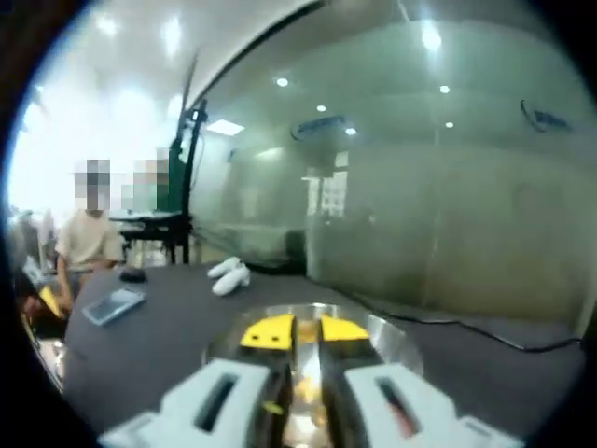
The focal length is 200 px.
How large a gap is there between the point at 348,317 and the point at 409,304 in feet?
1.036

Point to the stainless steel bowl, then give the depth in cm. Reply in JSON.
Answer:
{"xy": [392, 340], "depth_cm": 17.3}

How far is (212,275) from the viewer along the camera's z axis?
0.514m

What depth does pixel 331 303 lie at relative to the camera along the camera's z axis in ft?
1.465

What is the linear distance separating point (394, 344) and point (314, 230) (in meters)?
0.502

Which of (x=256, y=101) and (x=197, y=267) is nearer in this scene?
(x=197, y=267)

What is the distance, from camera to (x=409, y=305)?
0.424 metres

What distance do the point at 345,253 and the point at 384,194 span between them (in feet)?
0.680

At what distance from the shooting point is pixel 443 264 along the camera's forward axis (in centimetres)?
37.6

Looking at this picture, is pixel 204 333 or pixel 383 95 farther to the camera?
pixel 383 95

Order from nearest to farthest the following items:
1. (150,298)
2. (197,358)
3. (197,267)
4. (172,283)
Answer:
1. (197,358)
2. (150,298)
3. (172,283)
4. (197,267)

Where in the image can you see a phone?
(113, 304)

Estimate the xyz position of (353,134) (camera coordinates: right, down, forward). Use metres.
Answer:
(0.138, -0.274, 0.531)

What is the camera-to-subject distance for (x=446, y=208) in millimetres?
372

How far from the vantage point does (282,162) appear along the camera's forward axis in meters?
0.742

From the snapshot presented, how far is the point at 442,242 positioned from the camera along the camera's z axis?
37.9 cm

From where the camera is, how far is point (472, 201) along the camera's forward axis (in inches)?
12.78

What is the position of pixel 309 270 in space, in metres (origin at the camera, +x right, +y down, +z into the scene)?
(0.009, 0.152, 0.676)

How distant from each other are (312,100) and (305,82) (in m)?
0.117
